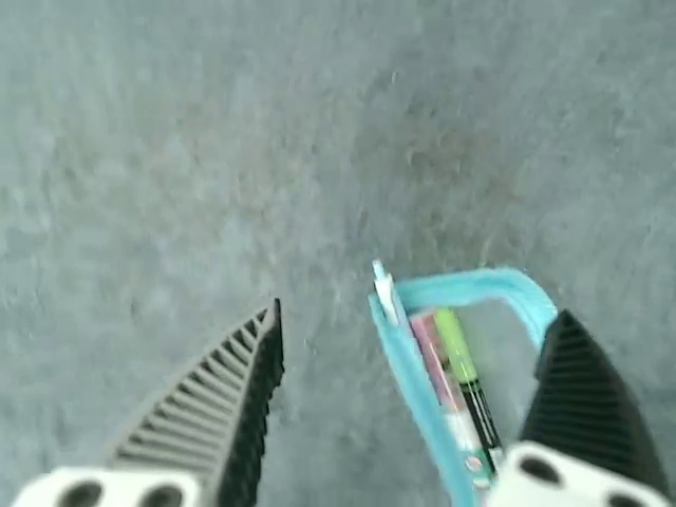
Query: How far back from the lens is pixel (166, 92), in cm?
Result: Close to 27.9 cm.
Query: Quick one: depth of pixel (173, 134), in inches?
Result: Looks like 11.0 in.
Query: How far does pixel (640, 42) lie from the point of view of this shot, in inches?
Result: It's about 11.3 in away.
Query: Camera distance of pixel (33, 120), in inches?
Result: That's 10.9 in.
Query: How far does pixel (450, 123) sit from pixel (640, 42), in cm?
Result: Approximately 12.7 cm.
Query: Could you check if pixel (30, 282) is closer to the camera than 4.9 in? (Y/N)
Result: N
